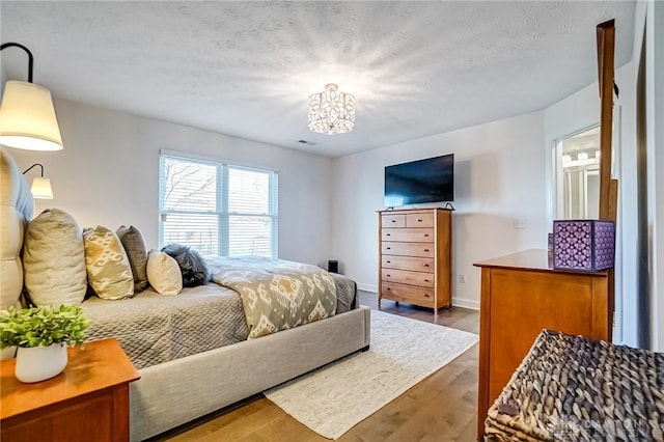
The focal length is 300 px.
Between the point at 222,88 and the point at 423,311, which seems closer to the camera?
the point at 222,88

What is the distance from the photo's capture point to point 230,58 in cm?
240

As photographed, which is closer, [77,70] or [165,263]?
[165,263]

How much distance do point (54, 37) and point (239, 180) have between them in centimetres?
268

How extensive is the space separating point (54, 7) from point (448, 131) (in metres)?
4.18

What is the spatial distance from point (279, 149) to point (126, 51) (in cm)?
291

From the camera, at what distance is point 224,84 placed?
2.84 meters

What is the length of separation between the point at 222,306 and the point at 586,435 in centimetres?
175

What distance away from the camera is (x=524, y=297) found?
1.45 meters

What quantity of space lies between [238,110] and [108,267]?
2.39m

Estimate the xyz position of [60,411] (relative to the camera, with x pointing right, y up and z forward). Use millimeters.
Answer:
(-848, -595, 939)

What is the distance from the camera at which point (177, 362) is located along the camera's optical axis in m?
1.63

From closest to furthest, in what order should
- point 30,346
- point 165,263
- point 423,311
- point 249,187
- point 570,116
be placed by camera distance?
1. point 30,346
2. point 165,263
3. point 570,116
4. point 423,311
5. point 249,187

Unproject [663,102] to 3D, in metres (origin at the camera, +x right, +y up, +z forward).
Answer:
(1.26, 0.45, 1.14)

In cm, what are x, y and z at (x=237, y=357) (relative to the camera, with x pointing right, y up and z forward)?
(-58, -83, 184)

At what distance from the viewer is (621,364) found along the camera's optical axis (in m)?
0.82

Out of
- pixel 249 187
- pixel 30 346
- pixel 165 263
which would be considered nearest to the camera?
pixel 30 346

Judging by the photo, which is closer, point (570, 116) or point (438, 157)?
point (570, 116)

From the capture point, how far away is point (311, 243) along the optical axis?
18.4 feet

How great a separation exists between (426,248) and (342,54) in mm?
2549

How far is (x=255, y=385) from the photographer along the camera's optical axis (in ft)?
6.34

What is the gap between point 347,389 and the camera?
6.79 feet

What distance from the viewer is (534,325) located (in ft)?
4.66
